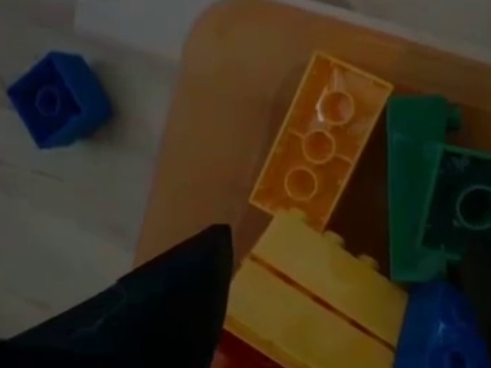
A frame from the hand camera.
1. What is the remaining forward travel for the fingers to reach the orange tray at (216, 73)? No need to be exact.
about 111 mm
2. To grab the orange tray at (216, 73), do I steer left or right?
left
